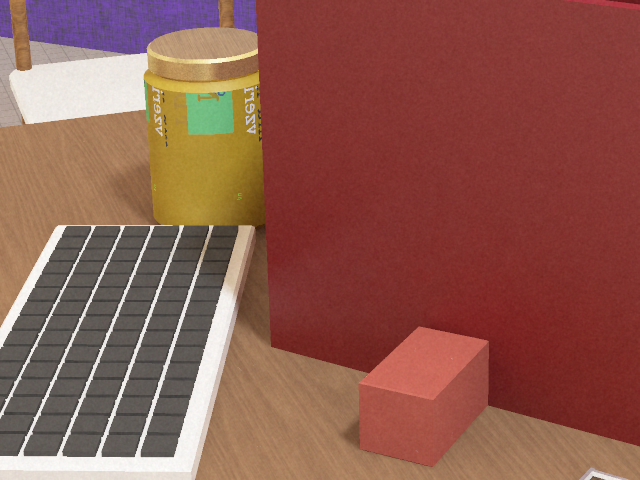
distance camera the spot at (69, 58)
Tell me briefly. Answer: Estimated at 182.0 inches.
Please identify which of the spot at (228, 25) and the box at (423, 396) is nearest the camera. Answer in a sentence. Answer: The box at (423, 396) is nearer.
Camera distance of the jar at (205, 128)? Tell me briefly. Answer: 40.5 inches from the camera.
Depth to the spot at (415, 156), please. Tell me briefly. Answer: 32.3 inches or so.
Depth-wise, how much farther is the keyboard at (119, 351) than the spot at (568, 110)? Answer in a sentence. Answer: The keyboard at (119, 351) is farther by 4.6 inches.
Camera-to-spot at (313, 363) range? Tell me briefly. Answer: 35.4 inches from the camera.
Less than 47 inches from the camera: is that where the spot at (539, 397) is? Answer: Yes
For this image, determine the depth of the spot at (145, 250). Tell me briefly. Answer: Approximately 39.7 inches.
